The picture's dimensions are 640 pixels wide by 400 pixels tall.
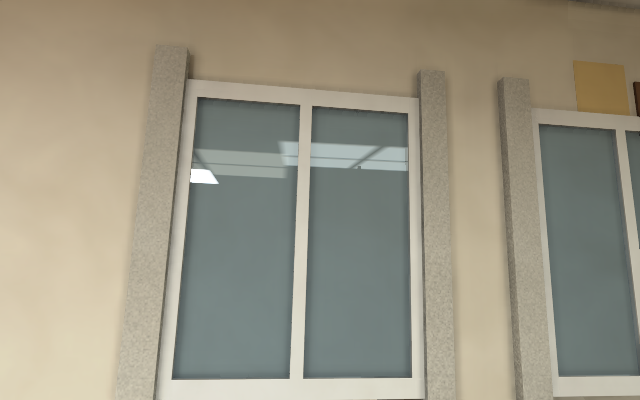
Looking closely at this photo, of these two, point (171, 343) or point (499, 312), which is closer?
point (171, 343)

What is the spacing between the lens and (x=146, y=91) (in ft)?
3.947

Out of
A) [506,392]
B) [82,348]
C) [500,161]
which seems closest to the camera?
[82,348]

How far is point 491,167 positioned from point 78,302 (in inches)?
54.78

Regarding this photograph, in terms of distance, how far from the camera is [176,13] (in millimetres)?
1262

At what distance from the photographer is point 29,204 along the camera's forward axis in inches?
43.37

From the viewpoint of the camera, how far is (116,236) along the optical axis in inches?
43.94

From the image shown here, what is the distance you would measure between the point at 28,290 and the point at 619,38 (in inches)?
89.05

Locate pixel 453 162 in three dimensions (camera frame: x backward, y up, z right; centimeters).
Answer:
(-129.4, 13.1, 46.7)

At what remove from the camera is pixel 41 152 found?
113.1 cm

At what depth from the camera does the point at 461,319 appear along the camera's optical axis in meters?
1.203

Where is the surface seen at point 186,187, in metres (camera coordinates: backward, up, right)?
(-1.147, 0.039, -0.414)

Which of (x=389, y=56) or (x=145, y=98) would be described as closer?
(x=145, y=98)

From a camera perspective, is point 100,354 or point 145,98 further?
point 145,98

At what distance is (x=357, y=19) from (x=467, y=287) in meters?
1.016

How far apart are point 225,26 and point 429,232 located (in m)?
0.982

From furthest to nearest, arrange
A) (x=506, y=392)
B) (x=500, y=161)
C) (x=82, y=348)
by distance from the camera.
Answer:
1. (x=500, y=161)
2. (x=506, y=392)
3. (x=82, y=348)

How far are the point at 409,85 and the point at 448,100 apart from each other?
0.499 feet

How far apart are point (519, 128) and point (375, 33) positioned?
615mm

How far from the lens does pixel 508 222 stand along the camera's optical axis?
4.140 feet

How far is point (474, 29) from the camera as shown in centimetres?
139.8

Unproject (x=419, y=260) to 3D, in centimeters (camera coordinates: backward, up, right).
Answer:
(-119.8, -19.6, 32.2)

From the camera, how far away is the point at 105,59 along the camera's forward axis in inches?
47.42
